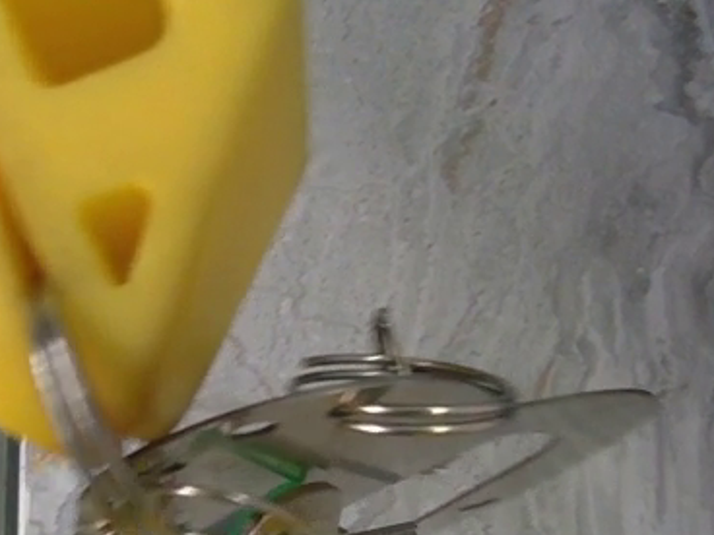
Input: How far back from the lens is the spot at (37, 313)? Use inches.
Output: 1.9 in
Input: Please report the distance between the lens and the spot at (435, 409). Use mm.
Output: 83 mm
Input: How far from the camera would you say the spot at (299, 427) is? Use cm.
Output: 7.9 cm
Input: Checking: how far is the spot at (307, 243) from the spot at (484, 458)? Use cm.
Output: 10.1 cm
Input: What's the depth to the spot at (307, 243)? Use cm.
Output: 28.7 cm
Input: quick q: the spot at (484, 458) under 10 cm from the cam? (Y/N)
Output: N
